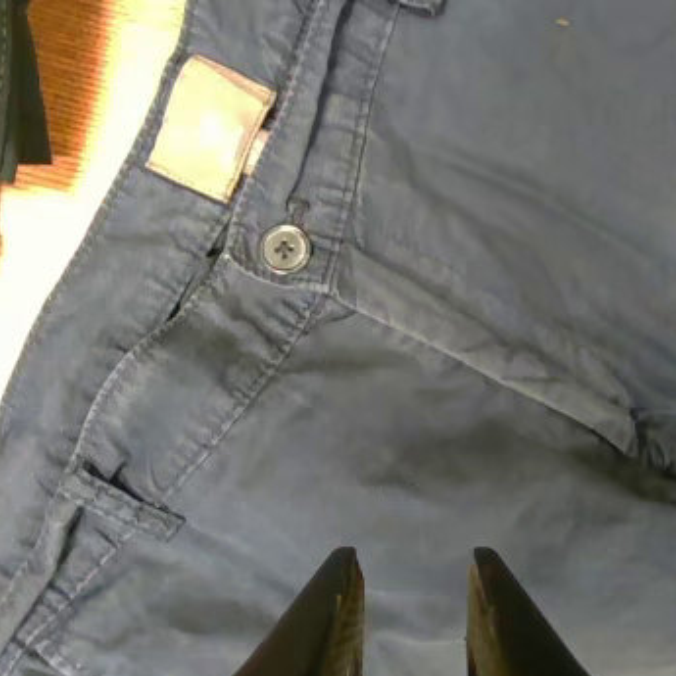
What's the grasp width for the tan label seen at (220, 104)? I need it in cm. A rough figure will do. I'd say 3 cm.
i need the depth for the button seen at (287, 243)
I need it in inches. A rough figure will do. The depth is 9 in.
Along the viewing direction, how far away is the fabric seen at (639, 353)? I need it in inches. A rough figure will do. It's roughly 10 in from the lens.
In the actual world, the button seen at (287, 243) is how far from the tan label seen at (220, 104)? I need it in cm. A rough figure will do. 5 cm or so.
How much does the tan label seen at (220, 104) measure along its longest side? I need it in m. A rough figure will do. 0.04 m end to end.
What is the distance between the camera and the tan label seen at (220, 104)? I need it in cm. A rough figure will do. I'd say 22 cm.
